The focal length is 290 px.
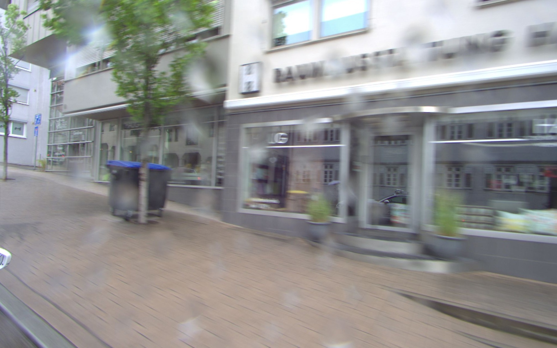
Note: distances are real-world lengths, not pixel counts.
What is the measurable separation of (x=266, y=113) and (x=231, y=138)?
1179 mm

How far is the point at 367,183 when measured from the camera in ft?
22.2

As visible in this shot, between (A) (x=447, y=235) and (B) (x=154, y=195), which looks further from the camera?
(B) (x=154, y=195)

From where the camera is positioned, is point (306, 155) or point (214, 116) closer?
point (306, 155)

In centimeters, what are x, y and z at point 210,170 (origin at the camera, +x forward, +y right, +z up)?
(1032, -248, 38)

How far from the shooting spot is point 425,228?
519 cm

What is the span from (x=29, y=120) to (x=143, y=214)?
1020 inches

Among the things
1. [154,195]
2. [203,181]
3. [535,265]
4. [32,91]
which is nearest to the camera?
[535,265]

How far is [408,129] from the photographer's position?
639 centimetres

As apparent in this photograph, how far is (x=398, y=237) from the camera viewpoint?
5709mm

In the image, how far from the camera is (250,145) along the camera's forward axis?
7.60 meters

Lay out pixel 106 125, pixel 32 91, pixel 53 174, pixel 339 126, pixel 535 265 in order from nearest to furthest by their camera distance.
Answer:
pixel 535 265 → pixel 339 126 → pixel 106 125 → pixel 53 174 → pixel 32 91

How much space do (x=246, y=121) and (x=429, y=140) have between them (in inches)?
164

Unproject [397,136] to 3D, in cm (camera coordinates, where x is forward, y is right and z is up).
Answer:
(651, 267, 100)

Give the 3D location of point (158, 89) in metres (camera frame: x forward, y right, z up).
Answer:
(6.46, -2.74, 2.00)

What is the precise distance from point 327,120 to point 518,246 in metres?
3.99

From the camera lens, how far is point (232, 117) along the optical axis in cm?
747

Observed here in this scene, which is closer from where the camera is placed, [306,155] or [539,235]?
[539,235]

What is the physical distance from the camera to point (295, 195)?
682cm

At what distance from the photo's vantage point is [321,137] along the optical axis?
7302 millimetres

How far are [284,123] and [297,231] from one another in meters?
2.42

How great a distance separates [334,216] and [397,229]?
1.49 meters

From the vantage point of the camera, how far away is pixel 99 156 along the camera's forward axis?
13060 mm
